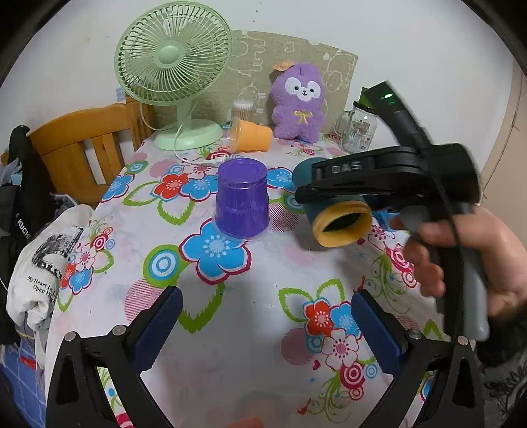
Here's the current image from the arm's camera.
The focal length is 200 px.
**A list sorted from nearest to farthest from the camera puts the purple cup located at x=242, y=199 before the orange cup located at x=251, y=135. Is that order correct or wrong?
a) wrong
b) correct**
b

**In a Cartesian frame with y pointing up over the image, would subtracting the y of the purple plush toy from the y of the purple cup located at x=242, y=199 give a positive or negative number?
a) negative
b) positive**
a

